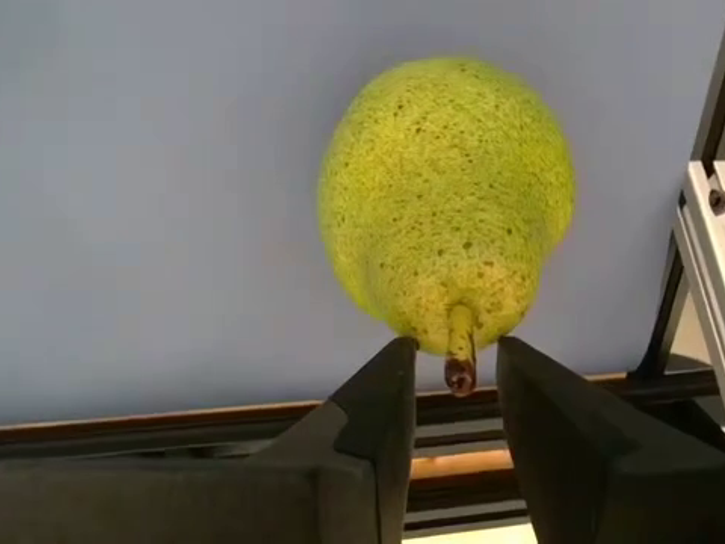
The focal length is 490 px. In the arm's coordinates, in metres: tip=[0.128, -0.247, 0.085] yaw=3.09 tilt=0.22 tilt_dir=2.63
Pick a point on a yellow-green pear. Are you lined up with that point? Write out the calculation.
Yellow-green pear: at (447, 207)
Where the gripper would land: (455, 361)
Error right in the image ≈ 0.004 m
Error up in the image ≈ 0.028 m
Image right, in the arm's axes = (cos(yaw), sin(yaw)) = (cos(3.09), sin(3.09)) = (-0.999, 0.052)
Image up, in the arm's axes = (-sin(yaw), cos(yaw)) = (-0.052, -0.999)
Move = error right * image right + error up * image up = 0.004 * (-0.999, 0.052) + 0.028 * (-0.052, -0.999) = (-0.005, -0.028) m
Goal = tip + move = (0.128, -0.247) + (-0.005, -0.028) = (0.123, -0.275) m
Distance to move = sqrt((-0.005)^2 + (-0.028)^2) = 0.028 m
Lined up (within 0.02 m)? 0.028 >= 0.02, so no
